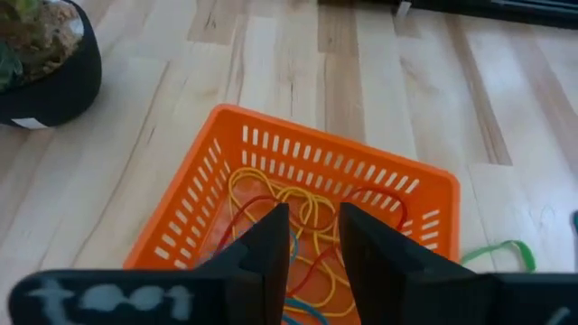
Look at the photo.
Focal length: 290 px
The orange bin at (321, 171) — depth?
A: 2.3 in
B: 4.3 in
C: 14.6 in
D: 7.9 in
D

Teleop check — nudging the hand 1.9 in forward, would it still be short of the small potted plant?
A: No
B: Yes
B

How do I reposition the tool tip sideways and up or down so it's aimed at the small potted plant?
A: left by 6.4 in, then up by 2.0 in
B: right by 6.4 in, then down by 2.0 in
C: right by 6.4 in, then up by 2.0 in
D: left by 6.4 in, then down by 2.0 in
A

